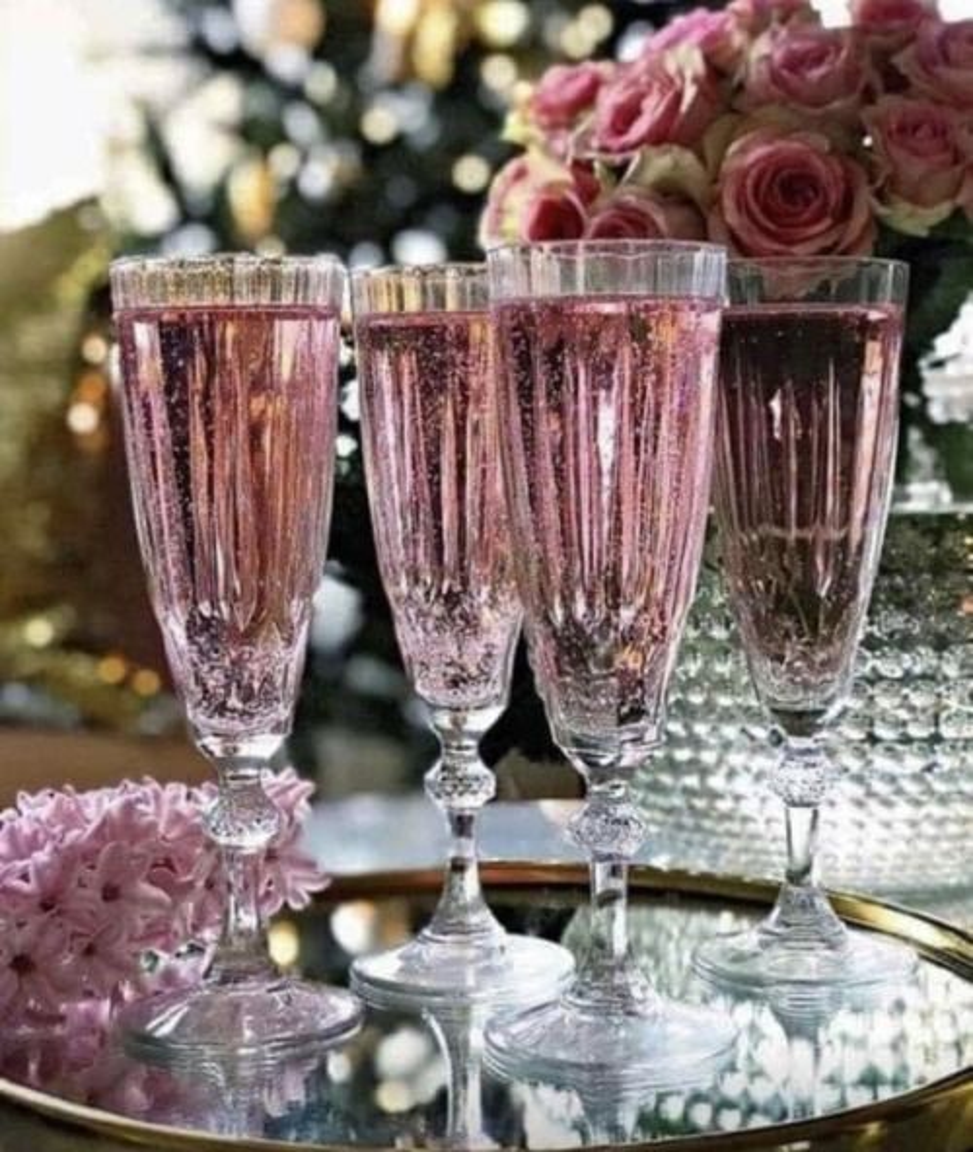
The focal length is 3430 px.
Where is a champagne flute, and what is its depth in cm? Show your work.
Pixel: (610, 592)
Edges: (604, 242), (610, 1094)
Apparent size = sqrt((610 - 604)^2 + (1094 - 242)^2) = 852 px
Actual size ≈ 20.4 cm
Depth = focal length * actual size / apparent size = 3430 * 20.4 / 852 = 82.1 cm
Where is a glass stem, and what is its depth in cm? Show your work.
Pixel: (610, 894)
Edges: (606, 769), (612, 1007)
Apparent size = sqrt((612 - 606)^2 + (1007 - 769)^2) = 238 px
Actual size ≈ 5.8 cm
Depth = focal length * actual size / apparent size = 3430 * 5.8 / 238 = 83.6 cm
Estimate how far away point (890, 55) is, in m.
1.064
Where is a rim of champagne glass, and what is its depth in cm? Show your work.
Pixel: (610, 248)
Edges: (487, 250), (724, 248)
Apparent size = sqrt((724 - 487)^2 + (250 - 248)^2) = 237 px
Actual size ≈ 5.6 cm
Depth = focal length * actual size / apparent size = 3430 * 5.6 / 237 = 81.0 cm
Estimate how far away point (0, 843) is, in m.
0.862
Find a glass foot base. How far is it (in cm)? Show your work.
Pixel: (612, 1045)
Edges: (487, 1047), (734, 1044)
Apparent size = sqrt((734 - 487)^2 + (1047 - 1044)^2) = 247 px
Actual size ≈ 5.9 cm
Depth = focal length * actual size / apparent size = 3430 * 5.9 / 247 = 81.9 cm
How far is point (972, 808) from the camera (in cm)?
98.7
